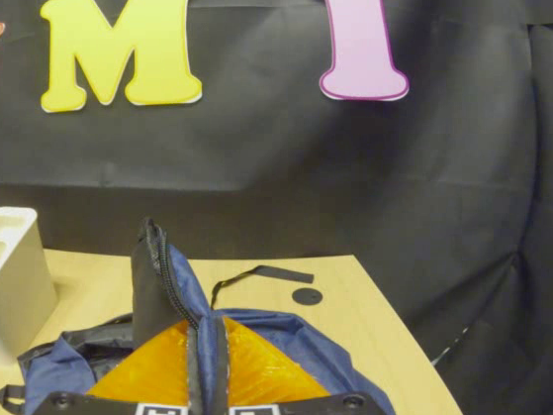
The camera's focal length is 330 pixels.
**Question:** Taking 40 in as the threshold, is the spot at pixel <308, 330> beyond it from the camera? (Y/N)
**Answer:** N

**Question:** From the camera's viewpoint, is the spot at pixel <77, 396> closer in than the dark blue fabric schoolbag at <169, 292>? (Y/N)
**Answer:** Y

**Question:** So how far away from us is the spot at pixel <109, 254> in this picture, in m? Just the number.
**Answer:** 0.646

